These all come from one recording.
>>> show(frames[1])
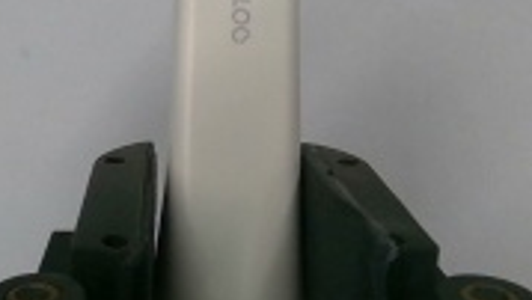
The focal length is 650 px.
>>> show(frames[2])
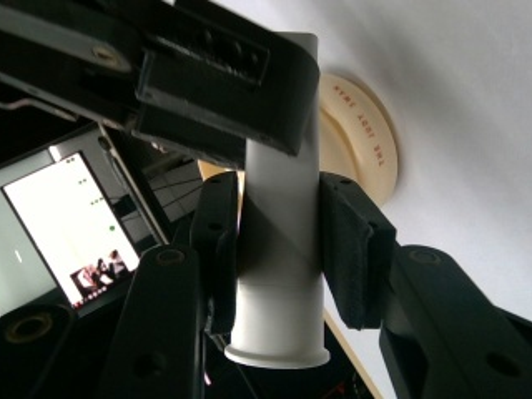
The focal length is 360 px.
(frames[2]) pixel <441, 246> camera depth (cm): 23.3
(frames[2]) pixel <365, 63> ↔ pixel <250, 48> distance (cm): 15.3
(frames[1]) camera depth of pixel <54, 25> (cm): 18.4
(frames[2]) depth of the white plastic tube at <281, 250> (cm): 8.5
